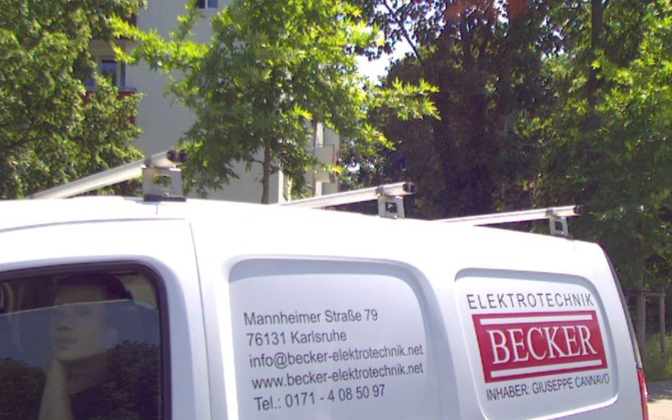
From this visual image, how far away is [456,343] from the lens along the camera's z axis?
2.50 metres

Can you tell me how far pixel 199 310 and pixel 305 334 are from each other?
0.35 metres

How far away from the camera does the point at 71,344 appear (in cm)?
205

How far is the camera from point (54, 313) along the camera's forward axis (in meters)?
1.82

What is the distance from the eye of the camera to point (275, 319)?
83.6 inches

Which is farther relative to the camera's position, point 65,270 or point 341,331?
point 341,331

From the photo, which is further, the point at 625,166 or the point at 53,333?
the point at 625,166

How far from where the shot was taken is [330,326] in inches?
88.3

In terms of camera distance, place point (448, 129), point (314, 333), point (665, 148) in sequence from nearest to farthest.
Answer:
point (314, 333)
point (665, 148)
point (448, 129)

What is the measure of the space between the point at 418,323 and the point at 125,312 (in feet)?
3.03

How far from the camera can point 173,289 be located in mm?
1948

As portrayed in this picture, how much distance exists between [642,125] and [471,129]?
3.95m

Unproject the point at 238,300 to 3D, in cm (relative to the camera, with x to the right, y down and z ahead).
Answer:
(-26, 23, 207)

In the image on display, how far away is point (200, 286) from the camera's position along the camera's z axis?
79.5 inches

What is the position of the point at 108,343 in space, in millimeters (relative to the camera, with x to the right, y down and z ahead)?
(-585, 334, 2002)

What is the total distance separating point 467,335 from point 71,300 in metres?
1.22

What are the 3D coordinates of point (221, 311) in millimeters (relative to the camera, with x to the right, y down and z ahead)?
(-296, 254, 2018)

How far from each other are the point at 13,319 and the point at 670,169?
490 inches

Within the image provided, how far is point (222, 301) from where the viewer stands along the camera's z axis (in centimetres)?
202

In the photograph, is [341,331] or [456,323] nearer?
[341,331]

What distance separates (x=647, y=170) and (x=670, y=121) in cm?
87

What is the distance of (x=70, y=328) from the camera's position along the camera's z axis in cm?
202

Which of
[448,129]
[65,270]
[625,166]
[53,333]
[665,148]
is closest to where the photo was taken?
[53,333]
